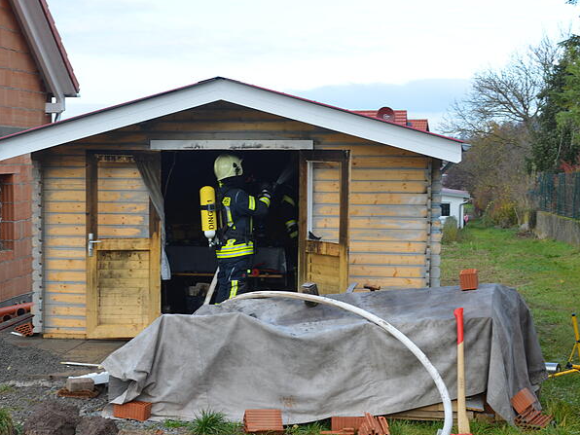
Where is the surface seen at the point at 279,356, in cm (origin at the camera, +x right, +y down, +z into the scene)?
(-9, 120, 717)

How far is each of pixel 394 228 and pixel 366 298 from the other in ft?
6.36

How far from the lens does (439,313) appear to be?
721 centimetres

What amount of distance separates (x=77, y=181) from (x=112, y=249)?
0.95 m

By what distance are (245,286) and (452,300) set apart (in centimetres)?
355

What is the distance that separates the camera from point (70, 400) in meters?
7.72

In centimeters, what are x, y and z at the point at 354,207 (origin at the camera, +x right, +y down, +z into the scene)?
(76, -12, 991)

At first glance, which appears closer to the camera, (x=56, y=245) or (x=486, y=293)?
(x=486, y=293)

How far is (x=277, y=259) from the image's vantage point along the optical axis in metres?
12.0

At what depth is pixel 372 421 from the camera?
21.8ft

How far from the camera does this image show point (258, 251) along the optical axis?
1207 centimetres

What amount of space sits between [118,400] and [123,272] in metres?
3.34

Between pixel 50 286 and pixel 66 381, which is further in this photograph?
pixel 50 286

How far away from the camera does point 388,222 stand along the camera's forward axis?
32.5 feet

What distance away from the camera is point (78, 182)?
33.6 feet

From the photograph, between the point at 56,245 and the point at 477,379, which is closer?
the point at 477,379

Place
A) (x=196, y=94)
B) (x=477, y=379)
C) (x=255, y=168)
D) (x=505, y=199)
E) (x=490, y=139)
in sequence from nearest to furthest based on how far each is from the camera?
1. (x=477, y=379)
2. (x=196, y=94)
3. (x=255, y=168)
4. (x=505, y=199)
5. (x=490, y=139)

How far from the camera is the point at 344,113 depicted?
361 inches

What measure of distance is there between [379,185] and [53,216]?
4040 mm

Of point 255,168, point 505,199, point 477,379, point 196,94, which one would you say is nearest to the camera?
point 477,379

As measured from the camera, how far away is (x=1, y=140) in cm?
954

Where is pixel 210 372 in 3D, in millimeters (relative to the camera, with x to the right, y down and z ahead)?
(-690, 1346, 7230)

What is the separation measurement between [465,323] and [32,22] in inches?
405
